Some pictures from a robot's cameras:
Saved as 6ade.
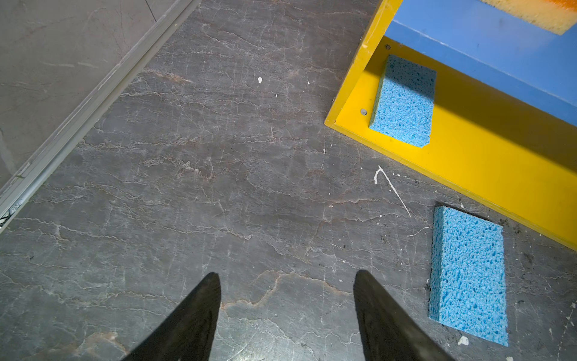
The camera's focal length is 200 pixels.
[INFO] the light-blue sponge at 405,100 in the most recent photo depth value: 27.4 centimeters
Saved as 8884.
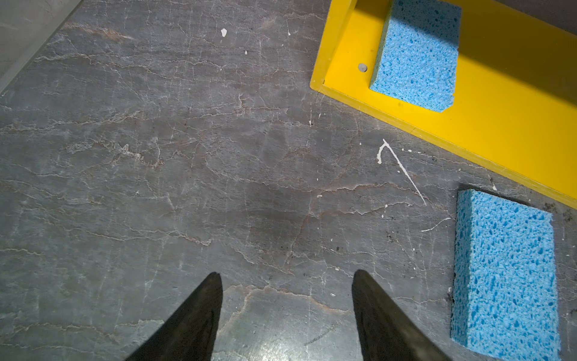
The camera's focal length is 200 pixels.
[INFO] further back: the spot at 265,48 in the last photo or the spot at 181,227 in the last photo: The spot at 265,48 in the last photo
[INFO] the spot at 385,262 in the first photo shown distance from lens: 23.3 centimeters
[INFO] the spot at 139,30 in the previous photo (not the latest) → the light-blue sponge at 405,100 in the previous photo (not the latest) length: 44.1 centimeters
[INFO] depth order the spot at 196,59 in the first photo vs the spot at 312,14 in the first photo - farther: The spot at 312,14 in the first photo
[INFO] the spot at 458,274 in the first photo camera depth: 22.2 centimeters
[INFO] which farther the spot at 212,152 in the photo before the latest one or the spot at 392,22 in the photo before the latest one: The spot at 212,152 in the photo before the latest one
